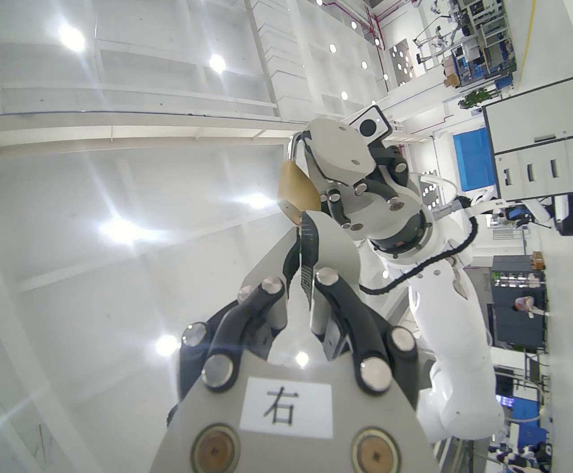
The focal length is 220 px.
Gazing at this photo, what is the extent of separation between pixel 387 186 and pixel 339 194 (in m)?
0.044

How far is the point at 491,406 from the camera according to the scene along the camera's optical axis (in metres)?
0.291

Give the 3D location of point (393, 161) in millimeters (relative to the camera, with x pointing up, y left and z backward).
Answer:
(55, -99, -189)

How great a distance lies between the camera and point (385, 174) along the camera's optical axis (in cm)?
19.0

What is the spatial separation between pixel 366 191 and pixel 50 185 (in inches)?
108.60

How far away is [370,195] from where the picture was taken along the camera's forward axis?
7.00 inches

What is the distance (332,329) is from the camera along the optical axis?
0.088 m

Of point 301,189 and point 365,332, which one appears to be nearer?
point 365,332

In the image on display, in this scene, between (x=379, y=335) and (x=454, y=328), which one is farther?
(x=454, y=328)

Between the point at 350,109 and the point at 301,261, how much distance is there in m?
5.880

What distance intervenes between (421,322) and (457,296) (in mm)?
63

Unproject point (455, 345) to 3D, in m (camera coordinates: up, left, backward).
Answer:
(-0.170, -0.240, -0.275)

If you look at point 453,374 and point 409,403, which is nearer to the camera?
point 409,403

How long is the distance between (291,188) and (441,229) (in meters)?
0.220

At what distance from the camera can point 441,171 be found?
5929 millimetres

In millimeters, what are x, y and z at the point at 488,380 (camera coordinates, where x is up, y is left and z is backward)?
(-248, -323, -295)

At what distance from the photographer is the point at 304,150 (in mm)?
169

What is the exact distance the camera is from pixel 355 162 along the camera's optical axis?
158 millimetres

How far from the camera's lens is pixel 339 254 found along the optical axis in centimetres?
10.4

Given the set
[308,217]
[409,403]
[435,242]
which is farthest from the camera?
[435,242]

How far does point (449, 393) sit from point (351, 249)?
42.4cm

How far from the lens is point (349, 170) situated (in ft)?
0.506

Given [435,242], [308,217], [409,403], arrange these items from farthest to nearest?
[435,242], [308,217], [409,403]
